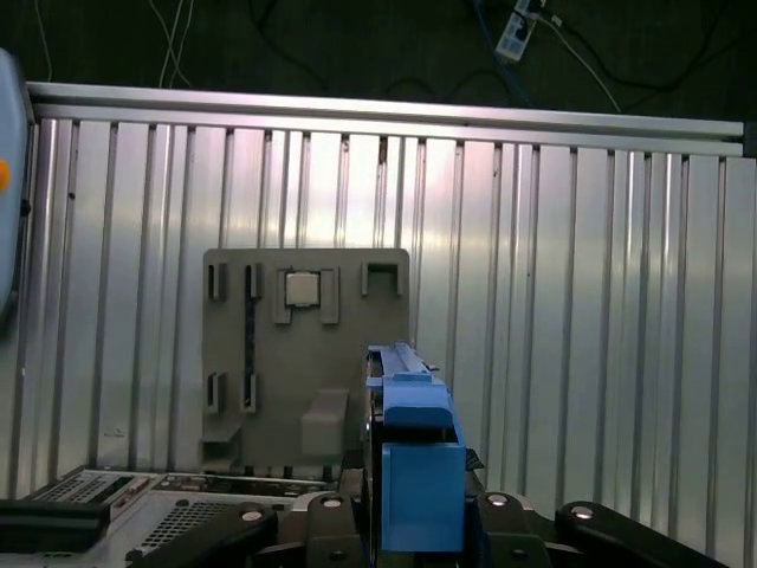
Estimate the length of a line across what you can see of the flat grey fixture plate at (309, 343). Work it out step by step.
Physical size ~ 22.8 cm
Edge pixels: (304, 473), (307, 248)
Size in pixels = sqrt((307 - 304)**2 + (473 - 248)**2) = 225 px
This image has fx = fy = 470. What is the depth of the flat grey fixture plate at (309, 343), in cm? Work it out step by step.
Distance from the camera = focal length * physical size / size in pixels = 470 * 22.8 / 225 = 47.6 cm
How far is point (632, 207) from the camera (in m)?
0.49
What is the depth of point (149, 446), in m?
0.47
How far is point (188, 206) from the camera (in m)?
0.48
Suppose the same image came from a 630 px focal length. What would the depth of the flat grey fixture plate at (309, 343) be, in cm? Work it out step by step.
Distance from the camera = focal length * physical size / size in pixels = 630 * 22.8 / 225 = 63.8 cm
